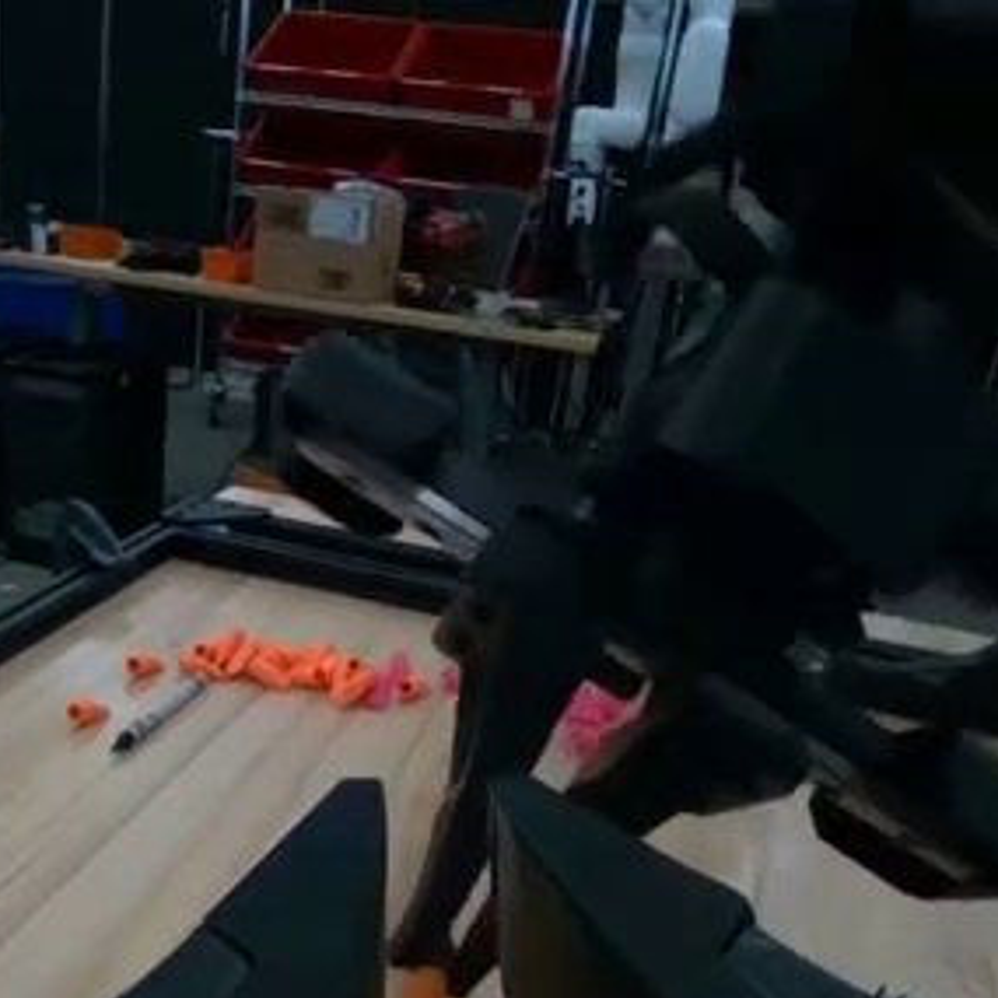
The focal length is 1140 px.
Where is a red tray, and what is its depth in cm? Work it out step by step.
Pixel: (474, 68)
Endpoints: (405, 60), (558, 79)
Size in the image = sqrt((558 - 405)^2 + (79 - 60)^2) = 154 px
True size ≈ 48.2 cm
Distance = focal length * true size / size in the image = 1140 * 48.2 / 154 = 356.8 cm
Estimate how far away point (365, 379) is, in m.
0.227
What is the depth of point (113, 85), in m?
4.456
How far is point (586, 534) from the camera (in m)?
0.227
